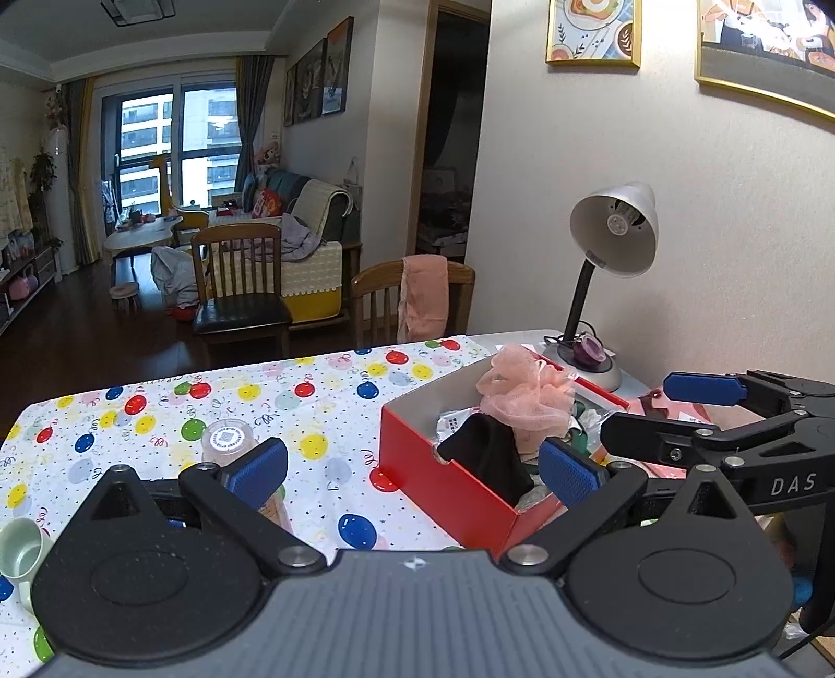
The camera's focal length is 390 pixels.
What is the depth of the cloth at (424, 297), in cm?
128.4
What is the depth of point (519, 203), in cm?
105.9
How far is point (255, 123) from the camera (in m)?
3.85
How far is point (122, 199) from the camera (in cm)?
357.8
